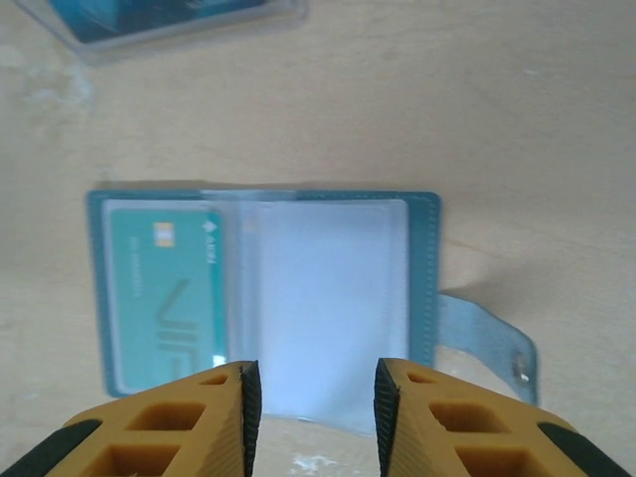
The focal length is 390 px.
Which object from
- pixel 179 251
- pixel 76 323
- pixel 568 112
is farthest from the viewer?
pixel 76 323

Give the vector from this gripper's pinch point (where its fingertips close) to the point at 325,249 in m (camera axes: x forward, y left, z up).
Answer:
(0.069, -0.003, 0.028)

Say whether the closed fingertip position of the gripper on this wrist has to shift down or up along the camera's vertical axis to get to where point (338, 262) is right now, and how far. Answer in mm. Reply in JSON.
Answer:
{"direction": "up", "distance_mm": 23}

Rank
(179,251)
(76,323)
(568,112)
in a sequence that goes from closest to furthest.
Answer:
(568,112) < (179,251) < (76,323)

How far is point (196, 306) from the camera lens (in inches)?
6.96

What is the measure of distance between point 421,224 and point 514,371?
61 millimetres

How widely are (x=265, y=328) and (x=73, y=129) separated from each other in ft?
0.432

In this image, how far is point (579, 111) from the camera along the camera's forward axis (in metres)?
0.142

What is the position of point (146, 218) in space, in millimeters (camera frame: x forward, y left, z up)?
(174, 76, 8)

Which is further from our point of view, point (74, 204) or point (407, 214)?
point (74, 204)

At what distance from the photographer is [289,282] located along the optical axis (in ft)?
0.549

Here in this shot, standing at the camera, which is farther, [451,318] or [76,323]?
[76,323]

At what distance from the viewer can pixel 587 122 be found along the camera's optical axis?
142 millimetres

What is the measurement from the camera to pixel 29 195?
19.5 cm

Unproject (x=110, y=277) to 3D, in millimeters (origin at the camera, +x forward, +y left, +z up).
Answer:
(184, 97, -20)

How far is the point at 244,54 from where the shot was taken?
16.4 cm

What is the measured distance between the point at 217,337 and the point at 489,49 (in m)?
0.163

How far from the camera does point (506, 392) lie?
161 millimetres

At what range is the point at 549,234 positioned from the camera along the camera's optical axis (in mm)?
150

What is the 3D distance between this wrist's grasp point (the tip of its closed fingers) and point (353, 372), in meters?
0.078

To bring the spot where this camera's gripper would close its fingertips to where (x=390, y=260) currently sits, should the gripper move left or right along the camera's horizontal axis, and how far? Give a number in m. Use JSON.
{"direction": "right", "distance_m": 0.029}

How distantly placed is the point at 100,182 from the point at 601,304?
0.729 ft

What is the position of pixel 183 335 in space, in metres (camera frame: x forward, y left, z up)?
(0.180, 0.061, -0.046)

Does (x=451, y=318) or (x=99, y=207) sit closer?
(x=451, y=318)

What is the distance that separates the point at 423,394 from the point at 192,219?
0.420ft

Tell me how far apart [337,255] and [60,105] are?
15.0 cm

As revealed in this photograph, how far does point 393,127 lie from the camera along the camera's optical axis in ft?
0.513
